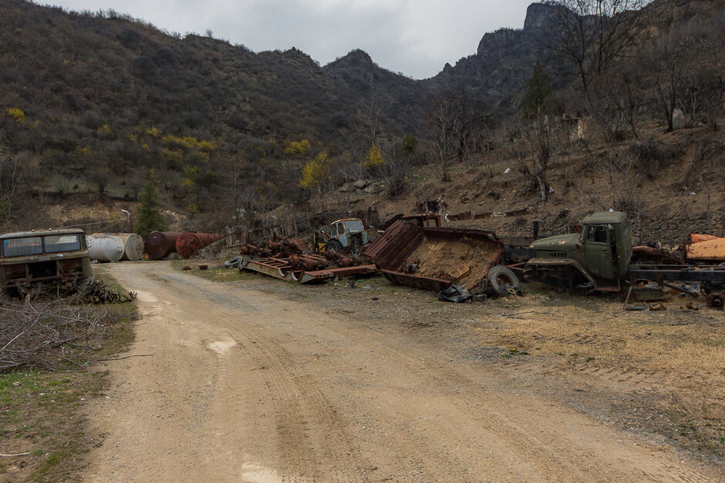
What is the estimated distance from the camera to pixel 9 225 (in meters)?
16.4

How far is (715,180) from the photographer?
53.1ft

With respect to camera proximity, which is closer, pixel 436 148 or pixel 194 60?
pixel 436 148

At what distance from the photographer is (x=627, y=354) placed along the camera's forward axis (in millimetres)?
5617

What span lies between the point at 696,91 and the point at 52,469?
2705cm

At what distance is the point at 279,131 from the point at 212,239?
38.4 m

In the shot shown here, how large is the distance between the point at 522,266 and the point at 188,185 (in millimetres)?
44547

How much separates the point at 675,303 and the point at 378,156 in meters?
34.7

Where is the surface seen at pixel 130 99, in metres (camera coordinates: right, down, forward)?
(-32.45, -20.21, 61.22)

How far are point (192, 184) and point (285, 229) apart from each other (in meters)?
25.9

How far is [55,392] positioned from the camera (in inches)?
210

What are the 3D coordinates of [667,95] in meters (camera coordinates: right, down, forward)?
(17.72, -8.47, 22.17)

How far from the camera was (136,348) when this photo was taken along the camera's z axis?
740 cm

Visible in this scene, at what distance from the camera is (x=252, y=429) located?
422cm

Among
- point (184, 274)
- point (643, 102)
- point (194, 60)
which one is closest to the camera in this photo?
point (184, 274)

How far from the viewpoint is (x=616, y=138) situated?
21.6m

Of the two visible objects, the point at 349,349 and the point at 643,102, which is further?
the point at 643,102

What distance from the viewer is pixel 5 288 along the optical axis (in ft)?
34.4

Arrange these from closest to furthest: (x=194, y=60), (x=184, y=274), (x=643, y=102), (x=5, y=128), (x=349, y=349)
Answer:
(x=349, y=349) < (x=184, y=274) < (x=643, y=102) < (x=5, y=128) < (x=194, y=60)

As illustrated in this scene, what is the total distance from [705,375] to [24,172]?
164ft

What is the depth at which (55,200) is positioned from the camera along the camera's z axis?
1588 inches

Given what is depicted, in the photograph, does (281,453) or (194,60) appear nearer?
(281,453)

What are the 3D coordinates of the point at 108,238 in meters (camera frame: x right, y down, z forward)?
(-16.90, -0.32, 29.73)
